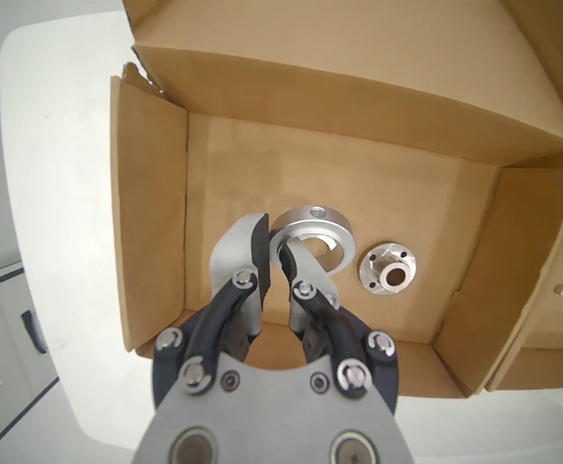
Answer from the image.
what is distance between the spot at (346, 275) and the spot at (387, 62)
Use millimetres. Estimated: 175 mm.
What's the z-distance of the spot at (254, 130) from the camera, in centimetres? 18.4 cm, roughly.
